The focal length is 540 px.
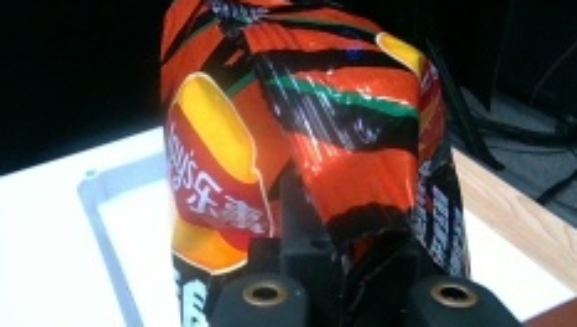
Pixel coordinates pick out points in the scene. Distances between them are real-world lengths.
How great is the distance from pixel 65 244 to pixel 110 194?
0.235 ft

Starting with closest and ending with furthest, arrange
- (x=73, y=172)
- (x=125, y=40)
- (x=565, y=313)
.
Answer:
1. (x=565, y=313)
2. (x=73, y=172)
3. (x=125, y=40)

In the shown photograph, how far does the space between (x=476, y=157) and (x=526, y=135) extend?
0.20 meters

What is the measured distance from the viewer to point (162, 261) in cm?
49.7

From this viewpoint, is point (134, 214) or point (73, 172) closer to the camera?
point (134, 214)

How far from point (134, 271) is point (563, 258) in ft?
1.29

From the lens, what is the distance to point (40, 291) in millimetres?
476

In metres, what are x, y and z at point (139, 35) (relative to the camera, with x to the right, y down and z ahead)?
(-0.366, -0.312, 1.322)

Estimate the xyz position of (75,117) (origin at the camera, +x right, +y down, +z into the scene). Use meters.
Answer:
(-0.546, -0.117, 1.365)

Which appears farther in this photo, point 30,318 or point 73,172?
point 73,172

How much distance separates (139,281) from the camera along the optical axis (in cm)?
47.7

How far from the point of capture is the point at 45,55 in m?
1.25

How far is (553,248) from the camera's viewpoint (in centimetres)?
50.8

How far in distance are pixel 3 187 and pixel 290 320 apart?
2.052 ft

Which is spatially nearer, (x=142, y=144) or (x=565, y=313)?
(x=565, y=313)

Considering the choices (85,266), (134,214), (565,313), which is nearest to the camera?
(565,313)

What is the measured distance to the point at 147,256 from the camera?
1.653 ft

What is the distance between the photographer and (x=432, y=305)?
0.07 meters

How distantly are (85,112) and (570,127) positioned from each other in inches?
56.01

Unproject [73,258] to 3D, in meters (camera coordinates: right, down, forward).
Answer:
(-0.207, 0.091, 0.506)

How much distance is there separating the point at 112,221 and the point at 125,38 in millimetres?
876

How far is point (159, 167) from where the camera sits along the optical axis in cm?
58.8

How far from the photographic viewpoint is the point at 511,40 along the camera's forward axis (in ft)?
5.26
